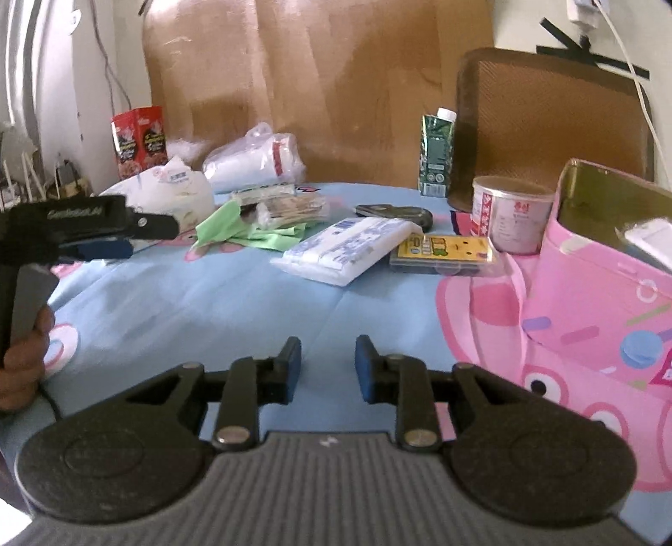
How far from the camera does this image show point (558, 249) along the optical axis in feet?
0.436

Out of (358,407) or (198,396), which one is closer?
(198,396)

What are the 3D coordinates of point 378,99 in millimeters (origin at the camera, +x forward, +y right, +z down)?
(457, 70, -281)

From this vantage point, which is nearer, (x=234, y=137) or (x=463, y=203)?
(x=463, y=203)

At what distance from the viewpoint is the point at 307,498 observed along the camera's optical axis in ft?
0.135

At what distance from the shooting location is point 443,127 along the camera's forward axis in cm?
39.0

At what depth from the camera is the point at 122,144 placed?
1.577 ft

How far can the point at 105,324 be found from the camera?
0.637ft

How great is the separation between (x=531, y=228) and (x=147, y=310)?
322 mm

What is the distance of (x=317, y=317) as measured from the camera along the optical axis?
195 millimetres

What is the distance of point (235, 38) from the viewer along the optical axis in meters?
0.470

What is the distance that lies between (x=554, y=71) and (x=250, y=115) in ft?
1.788

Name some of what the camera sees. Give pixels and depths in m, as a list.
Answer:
- yellow case (445,252): 0.237 m
- green cloth (246,231): 0.313 m
- bagged white roll (254,161): 0.455 m
- flat wipes pack (348,250): 0.239 m
- green carton (437,154): 0.407 m
- pink open box (598,286): 0.118 m

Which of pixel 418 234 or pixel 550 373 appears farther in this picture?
pixel 418 234

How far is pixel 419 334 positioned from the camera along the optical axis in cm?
17.5

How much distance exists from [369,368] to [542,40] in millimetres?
532

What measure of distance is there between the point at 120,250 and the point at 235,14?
519mm

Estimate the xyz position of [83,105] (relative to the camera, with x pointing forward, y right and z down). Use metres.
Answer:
(0.534, -0.647, -0.435)
